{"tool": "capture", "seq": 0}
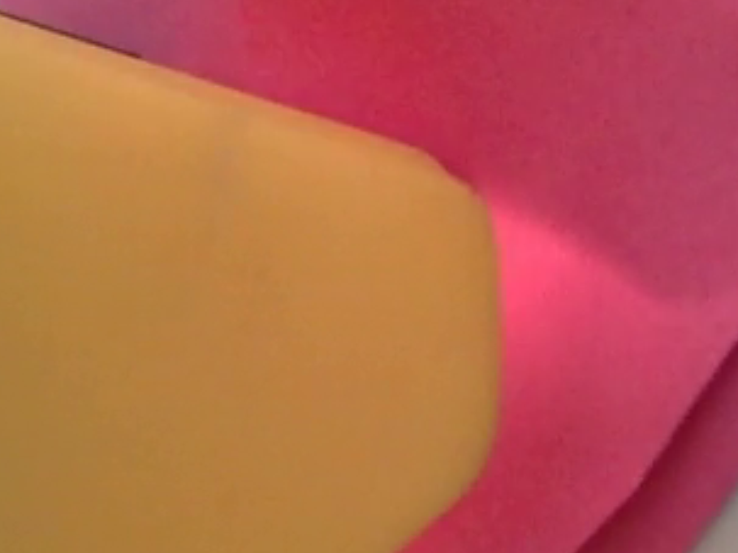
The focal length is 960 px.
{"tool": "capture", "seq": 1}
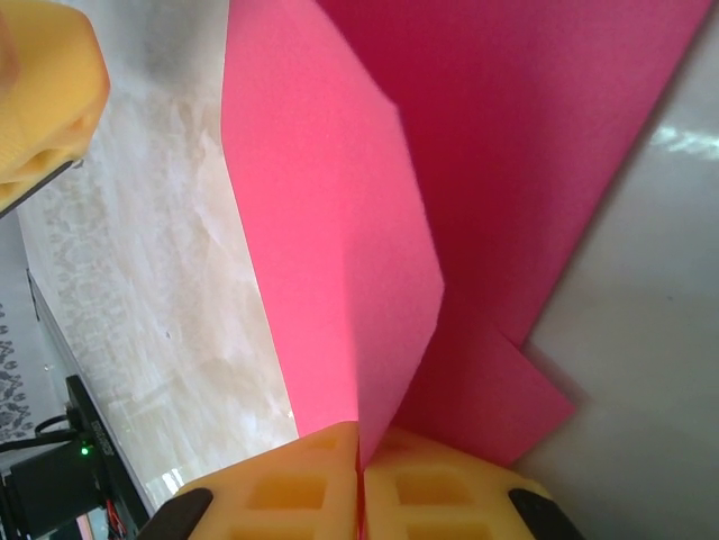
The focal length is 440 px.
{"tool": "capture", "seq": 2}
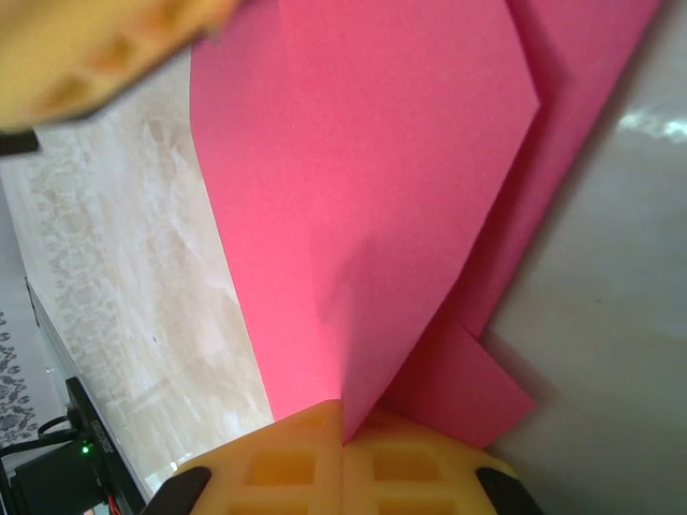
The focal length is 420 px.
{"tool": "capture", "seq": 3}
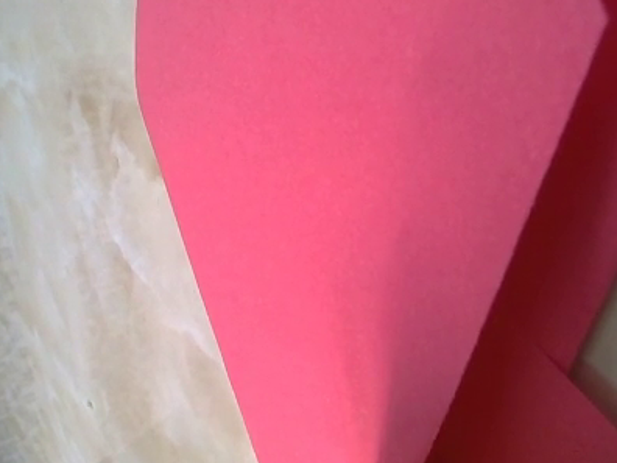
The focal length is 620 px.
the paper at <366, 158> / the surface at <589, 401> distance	4 cm.
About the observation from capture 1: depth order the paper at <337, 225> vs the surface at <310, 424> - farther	The surface at <310, 424>.
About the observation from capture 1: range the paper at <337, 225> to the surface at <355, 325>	2 cm.
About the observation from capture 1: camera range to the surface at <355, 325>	9 cm.
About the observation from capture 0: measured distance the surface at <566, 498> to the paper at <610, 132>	2 cm.
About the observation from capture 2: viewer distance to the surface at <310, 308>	9 cm.
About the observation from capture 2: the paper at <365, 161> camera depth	7 cm.
